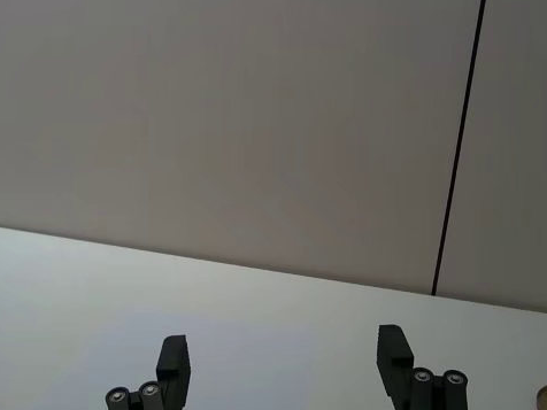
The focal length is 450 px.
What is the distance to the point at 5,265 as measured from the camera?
1.810 feet

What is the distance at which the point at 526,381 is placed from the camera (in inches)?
15.27

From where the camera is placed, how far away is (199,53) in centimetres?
52.4

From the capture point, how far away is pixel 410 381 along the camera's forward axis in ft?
0.459

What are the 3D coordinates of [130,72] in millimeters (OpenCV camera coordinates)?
(-173, -160, 553)

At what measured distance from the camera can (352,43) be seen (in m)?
0.478

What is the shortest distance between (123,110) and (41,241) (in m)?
0.226

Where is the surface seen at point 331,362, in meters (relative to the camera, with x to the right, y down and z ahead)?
(0.053, 0.144, 0.405)

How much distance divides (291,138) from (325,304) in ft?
0.633

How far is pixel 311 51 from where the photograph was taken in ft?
1.610

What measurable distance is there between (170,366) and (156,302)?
0.360 meters

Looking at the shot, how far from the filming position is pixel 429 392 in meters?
0.134

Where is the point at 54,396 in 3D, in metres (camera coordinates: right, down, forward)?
(-0.176, 0.154, 0.353)

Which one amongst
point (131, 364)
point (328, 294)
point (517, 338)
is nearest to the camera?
point (131, 364)

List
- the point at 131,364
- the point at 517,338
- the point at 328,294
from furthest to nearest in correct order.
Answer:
the point at 328,294 > the point at 517,338 > the point at 131,364

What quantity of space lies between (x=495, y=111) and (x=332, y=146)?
170 mm

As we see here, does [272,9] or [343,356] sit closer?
[343,356]

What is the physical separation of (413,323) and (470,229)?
0.131 meters

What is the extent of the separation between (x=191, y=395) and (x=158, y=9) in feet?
1.365

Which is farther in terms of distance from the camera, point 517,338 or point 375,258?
point 375,258

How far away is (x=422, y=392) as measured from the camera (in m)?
0.134

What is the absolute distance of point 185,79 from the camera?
21.16 inches
